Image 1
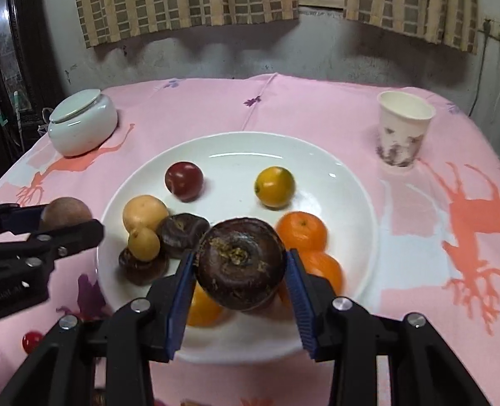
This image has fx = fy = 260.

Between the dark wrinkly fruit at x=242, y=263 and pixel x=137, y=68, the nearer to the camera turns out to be the dark wrinkly fruit at x=242, y=263.
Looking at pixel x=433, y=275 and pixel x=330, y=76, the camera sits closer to pixel x=433, y=275.
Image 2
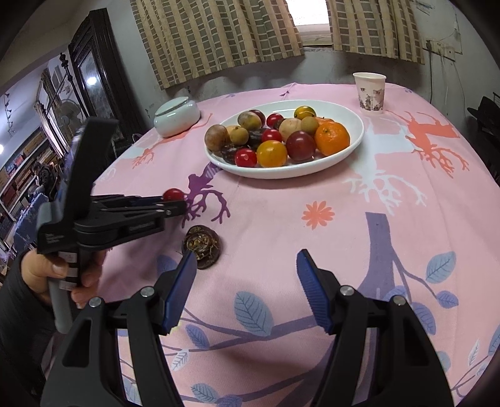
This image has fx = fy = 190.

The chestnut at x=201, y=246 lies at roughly 175 mm from the camera.
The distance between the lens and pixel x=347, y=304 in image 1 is 74 mm.
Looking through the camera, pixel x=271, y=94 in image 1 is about 417 mm away.
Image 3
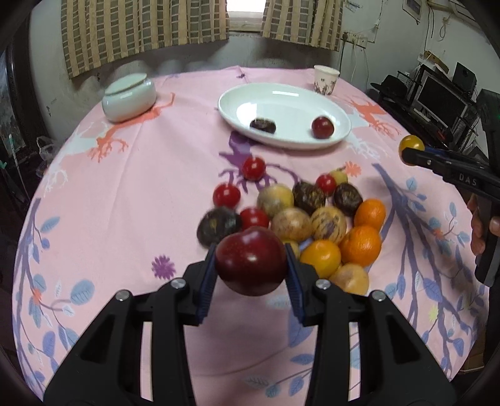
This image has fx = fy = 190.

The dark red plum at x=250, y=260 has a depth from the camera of 90 mm.
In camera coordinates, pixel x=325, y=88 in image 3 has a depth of 428 mm.
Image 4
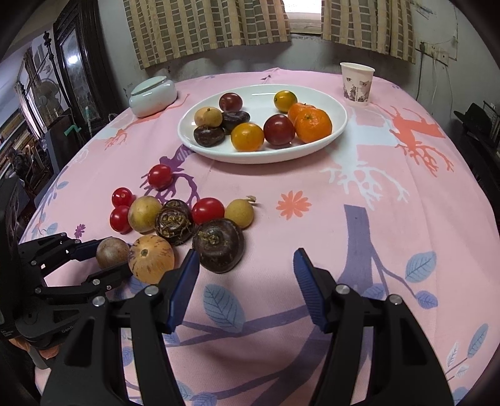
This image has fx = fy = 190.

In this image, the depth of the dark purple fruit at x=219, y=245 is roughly 141 mm.
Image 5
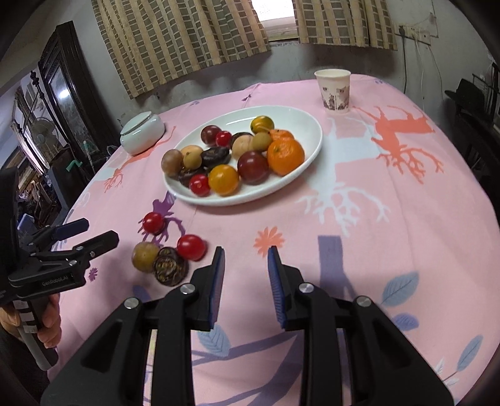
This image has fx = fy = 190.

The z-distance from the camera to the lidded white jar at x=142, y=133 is 428 mm.
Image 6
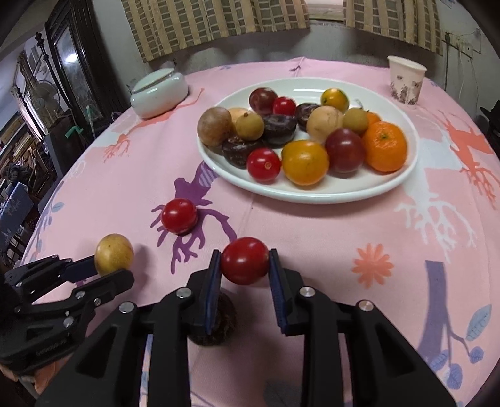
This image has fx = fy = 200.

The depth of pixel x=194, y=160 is 231 mm.
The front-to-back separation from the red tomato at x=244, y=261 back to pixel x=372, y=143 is 34 mm.
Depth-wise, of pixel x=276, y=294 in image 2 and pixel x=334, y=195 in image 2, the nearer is pixel x=276, y=294 in image 2.
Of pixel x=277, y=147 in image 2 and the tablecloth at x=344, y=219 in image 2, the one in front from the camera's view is the tablecloth at x=344, y=219 in image 2.
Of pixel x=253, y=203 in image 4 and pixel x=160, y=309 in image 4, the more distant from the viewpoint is pixel x=253, y=203 in image 4.
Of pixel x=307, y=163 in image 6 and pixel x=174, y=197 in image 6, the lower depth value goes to pixel x=307, y=163 in image 6.
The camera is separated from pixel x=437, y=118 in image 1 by 346 mm.
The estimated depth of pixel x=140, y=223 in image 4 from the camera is 170 mm.
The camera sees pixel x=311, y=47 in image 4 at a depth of 679 mm.
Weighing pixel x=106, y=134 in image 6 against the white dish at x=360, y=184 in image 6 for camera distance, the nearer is the white dish at x=360, y=184 in image 6.
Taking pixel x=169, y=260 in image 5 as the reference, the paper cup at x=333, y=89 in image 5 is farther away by 91 mm.
